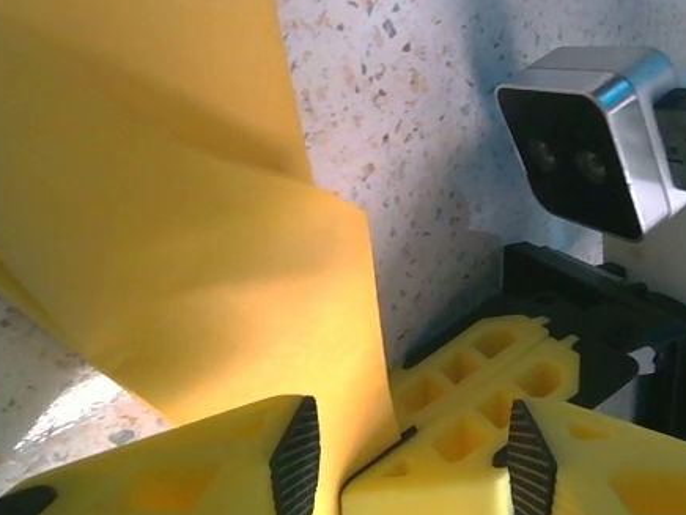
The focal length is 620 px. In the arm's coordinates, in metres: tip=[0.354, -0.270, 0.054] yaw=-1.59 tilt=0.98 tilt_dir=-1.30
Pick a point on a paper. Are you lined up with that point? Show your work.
Paper: pixel (140, 139)
Spot straight below the gripper: (265, 363)
Gap right in the picture ≈ -0.016 m
Gap up in the picture ≈ 0.042 m
Picture right, in the arm's axes = (cos(yaw), sin(yaw)) = (cos(-1.59), sin(-1.59)) = (-0.019, -1.000)
Picture up, in the arm's axes = (-sin(yaw), cos(yaw)) = (1.000, -0.019)
Move = gap right · picture right + gap up · picture up = -0.016 · (-0.019, -1.000) + 0.042 · (1.000, -0.019) = (0.042, 0.015) m
Target = tip + move = (0.354, -0.270) + (0.042, 0.015) = (0.396, -0.255) m
Distance to move = √(0.042² + 0.015²) = 0.045 m
Lined up (within 0.02 m)? 0.045 ≥ 0.02, so no
